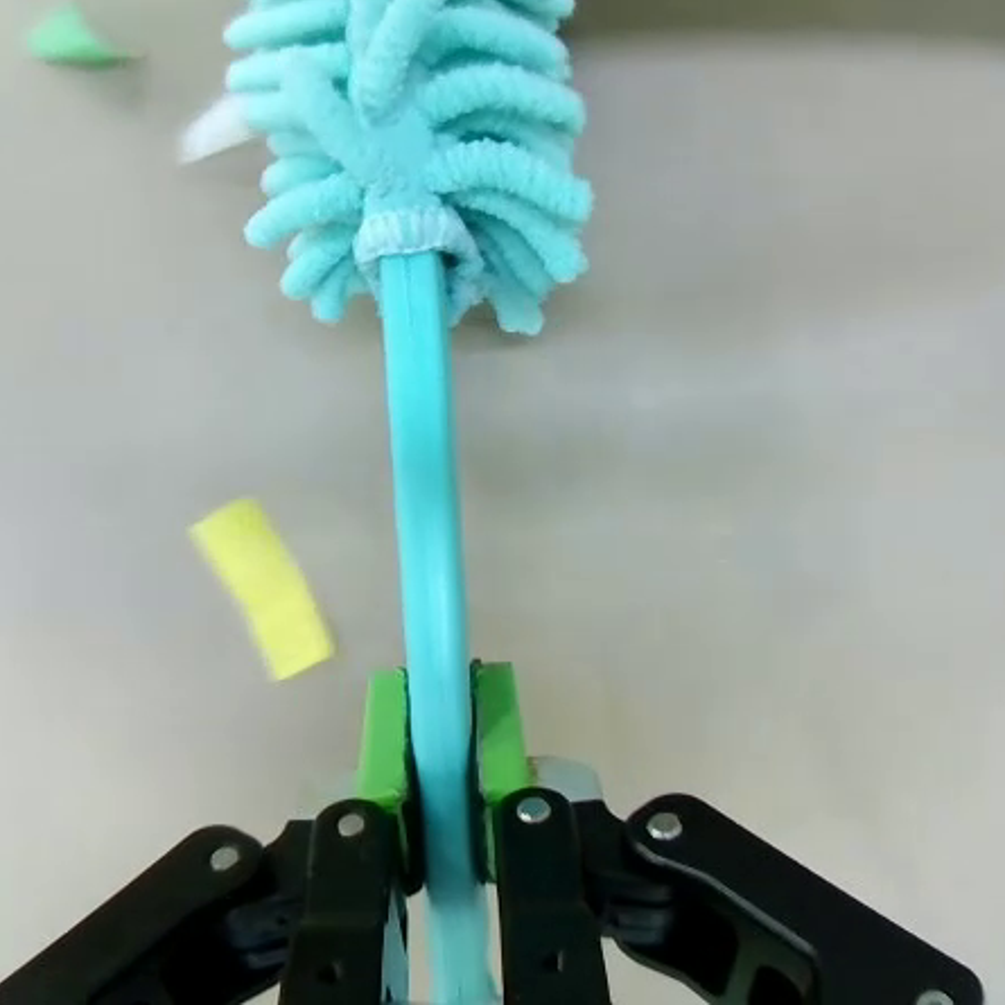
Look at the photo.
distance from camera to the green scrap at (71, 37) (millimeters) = 240
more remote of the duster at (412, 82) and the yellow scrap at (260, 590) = yellow scrap
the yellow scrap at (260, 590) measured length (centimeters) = 5.2
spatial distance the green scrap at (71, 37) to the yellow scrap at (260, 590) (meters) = 0.197
